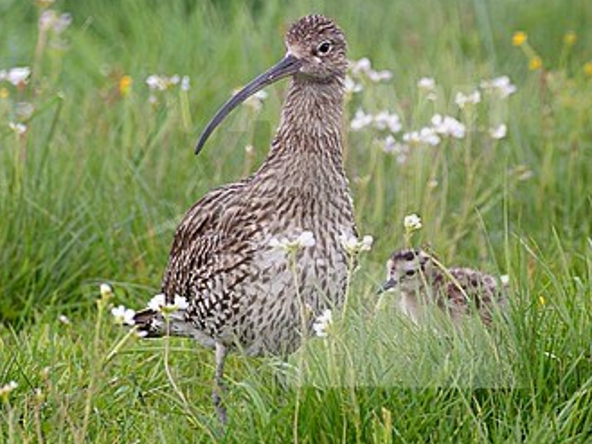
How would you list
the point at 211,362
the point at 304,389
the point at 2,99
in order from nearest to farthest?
the point at 304,389 → the point at 211,362 → the point at 2,99

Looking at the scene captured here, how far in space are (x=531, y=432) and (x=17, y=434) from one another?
4.80 ft

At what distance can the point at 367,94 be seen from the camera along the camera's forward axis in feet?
47.0

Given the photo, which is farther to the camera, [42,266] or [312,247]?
[42,266]

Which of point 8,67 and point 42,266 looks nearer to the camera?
point 42,266

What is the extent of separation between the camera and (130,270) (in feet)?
42.4

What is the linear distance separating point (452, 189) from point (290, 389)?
4231 millimetres

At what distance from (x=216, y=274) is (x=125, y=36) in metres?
6.84

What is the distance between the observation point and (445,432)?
30.9ft

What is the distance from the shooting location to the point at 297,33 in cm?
1109

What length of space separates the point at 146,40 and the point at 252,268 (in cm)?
608

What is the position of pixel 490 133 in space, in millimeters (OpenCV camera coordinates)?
(721, -327, 13033)

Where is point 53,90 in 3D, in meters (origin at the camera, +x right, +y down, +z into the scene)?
(-1.03, -0.56, 14.95)

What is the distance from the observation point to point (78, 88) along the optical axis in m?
15.8

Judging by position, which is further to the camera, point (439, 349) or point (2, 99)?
point (2, 99)

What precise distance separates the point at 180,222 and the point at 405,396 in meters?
2.40

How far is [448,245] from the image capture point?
12.8 meters

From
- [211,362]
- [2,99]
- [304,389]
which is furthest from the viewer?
[2,99]

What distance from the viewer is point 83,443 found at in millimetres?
9662

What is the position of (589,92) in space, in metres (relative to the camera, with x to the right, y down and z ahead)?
(1.23, -0.54, 14.74)

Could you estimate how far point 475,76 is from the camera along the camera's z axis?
15.5 meters

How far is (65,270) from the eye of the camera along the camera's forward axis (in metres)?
12.6

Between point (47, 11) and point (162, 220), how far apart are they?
3.12 meters
